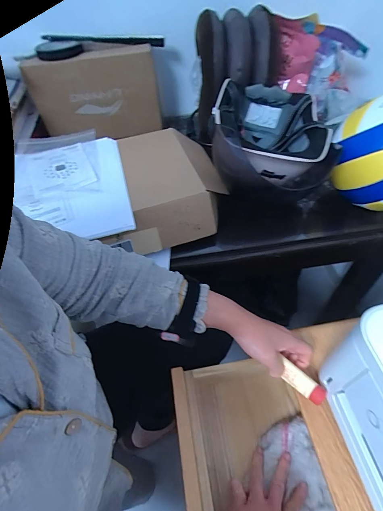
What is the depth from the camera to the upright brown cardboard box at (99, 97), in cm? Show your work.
Edges: (28, 91), (158, 92)
Physical size across the view ≈ 34.4 cm
Size in pixels = √((158 - 28)² + (92 - 91)²) = 130 px
Focal length ≈ 290 px
Depth = focal length × physical size / size in pixels = 290 × 34.4 / 130 = 76.7 cm
